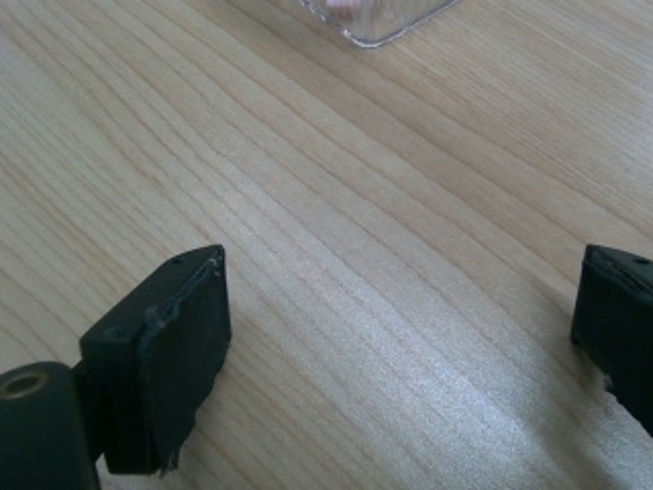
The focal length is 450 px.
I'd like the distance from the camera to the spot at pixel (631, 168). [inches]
Roughly 4.7 in from the viewpoint.
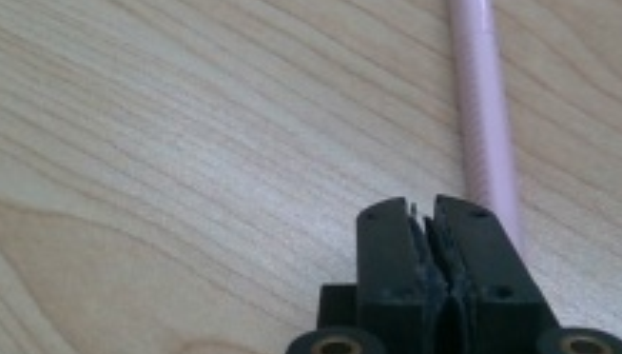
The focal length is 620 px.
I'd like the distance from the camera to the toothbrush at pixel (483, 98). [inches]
Roughly 5.0 in from the viewpoint.
